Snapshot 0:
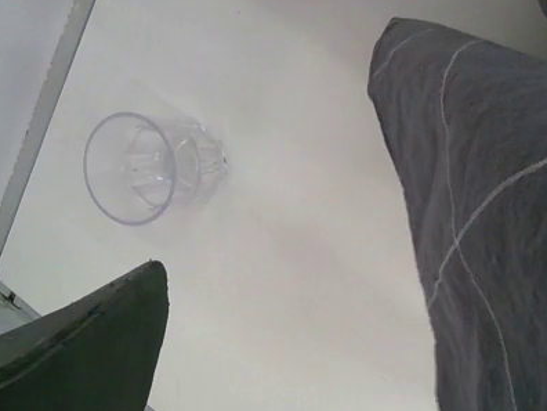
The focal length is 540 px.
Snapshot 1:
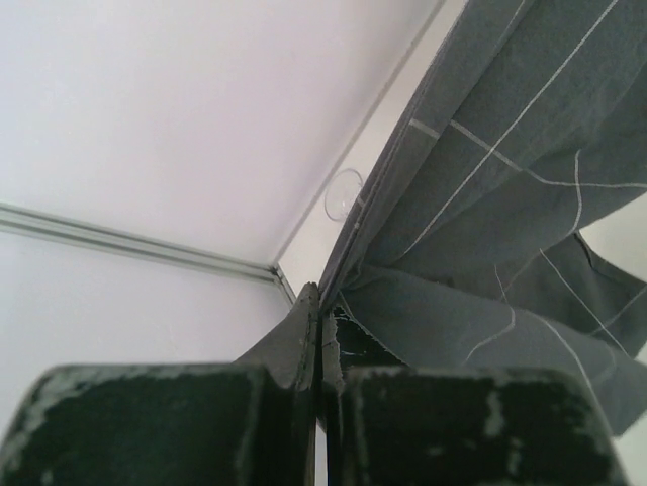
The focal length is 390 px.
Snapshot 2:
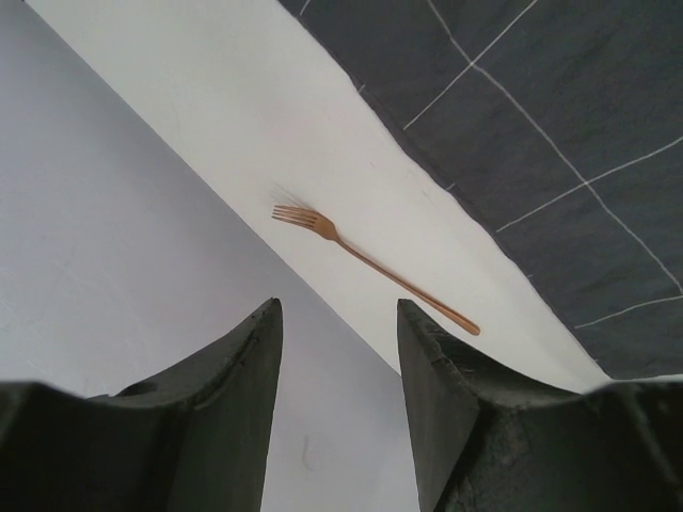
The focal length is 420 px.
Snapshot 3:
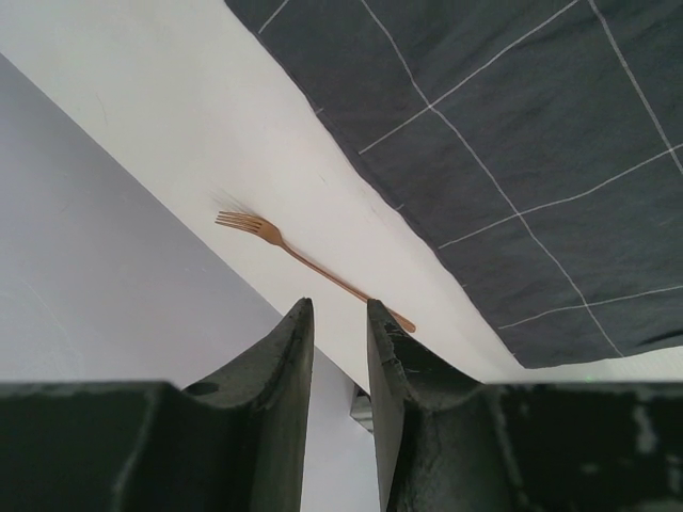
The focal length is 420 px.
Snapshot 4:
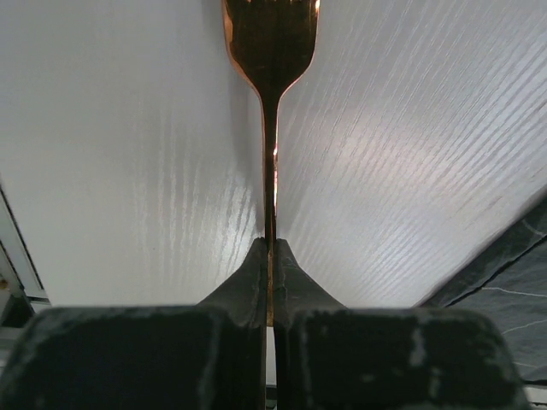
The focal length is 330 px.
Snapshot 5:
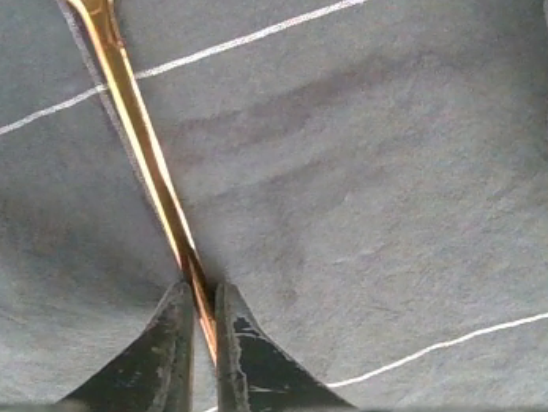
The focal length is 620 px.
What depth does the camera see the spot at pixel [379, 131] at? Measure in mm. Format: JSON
{"result_mm": 132}
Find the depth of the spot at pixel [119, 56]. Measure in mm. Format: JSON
{"result_mm": 115}
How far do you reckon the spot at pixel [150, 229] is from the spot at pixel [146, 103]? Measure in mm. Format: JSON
{"result_mm": 29}
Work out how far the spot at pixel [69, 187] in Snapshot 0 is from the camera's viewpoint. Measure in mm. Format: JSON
{"result_mm": 562}
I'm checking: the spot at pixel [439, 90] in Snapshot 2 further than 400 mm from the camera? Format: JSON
{"result": false}
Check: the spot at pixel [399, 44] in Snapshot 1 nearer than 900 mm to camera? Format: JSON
{"result": true}
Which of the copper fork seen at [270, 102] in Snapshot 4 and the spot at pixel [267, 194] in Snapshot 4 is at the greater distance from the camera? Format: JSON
{"result": "spot at pixel [267, 194] in Snapshot 4"}
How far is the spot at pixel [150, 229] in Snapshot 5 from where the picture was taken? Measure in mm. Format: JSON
{"result_mm": 135}
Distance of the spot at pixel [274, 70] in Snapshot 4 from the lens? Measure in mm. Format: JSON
{"result_mm": 90}
